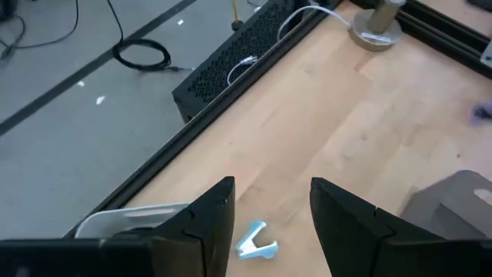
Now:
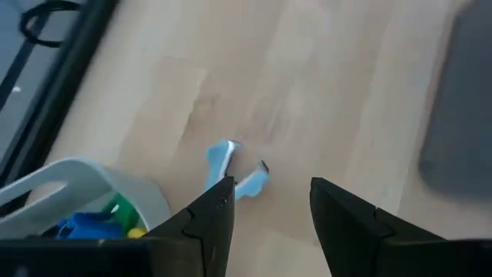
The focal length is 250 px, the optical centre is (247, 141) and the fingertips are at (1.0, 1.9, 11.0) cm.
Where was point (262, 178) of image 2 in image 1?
[275, 249]
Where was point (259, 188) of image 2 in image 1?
[272, 255]
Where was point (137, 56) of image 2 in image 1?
[224, 145]
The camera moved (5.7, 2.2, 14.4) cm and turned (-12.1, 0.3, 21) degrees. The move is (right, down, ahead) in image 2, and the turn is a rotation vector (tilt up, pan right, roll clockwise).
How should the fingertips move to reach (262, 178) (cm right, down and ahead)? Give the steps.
Same point in image 1: (275, 249)
Lens distortion: small
With the camera's turn undone = (275, 249) rotated by (12.1, -0.3, -21) degrees = (298, 176)
Disparity in x = 298 - 262 = 36 px
Pixels from centre = 298 - 247 = 51 px
Depth = (focal length * move right - pixels from centre * move ahead) / disparity = (250 * 5.7 - 51 * 14.4) / 36 = (1425 - 734.4) / 36 = 690.6 / 36 = 19.2 cm
Right of the camera = (x - centre x) * depth / focal length = (262 - 247) * 19.2 / 250 = 1.2 cm
Down from the camera = (y - centre y) * depth / focal length = (178 - 141) * 19.2 / 250 = 2.8 cm
Offset = (right, down, depth) - fingertips = (1.2, 2.8, 19.2) - (1.0, 1.9, 11.0) = (0.2, 0.9, 8.2) cm
Is that point where the fingertips would close? no
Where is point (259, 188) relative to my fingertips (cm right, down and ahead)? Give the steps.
Same point in image 1: (272, 255)
Lens distortion: small
With the camera's turn undone = (272, 255) rotated by (12.1, -0.3, -21) degrees = (297, 182)
Disparity in x = 297 - 259 = 38 px
Pixels from centre = 297 - 247 = 50 px
Depth = (focal length * move right - pixels from centre * move ahead) / disparity = (250 * 5.7 - 50 * 14.4) / 38 = (1425 - 720) / 38 = 705 / 38 = 18.6 cm
Right of the camera = (x - centre x) * depth / focal length = (259 - 247) * 18.6 / 250 = 0.9 cm
Down from the camera = (y - centre y) * depth / focal length = (188 - 141) * 18.6 / 250 = 3.5 cm
Offset = (right, down, depth) - fingertips = (0.9, 3.5, 18.6) - (1.0, 1.9, 11.0) = (-0.1, 1.6, 7.6) cm
Is that point where the fingertips would close? no
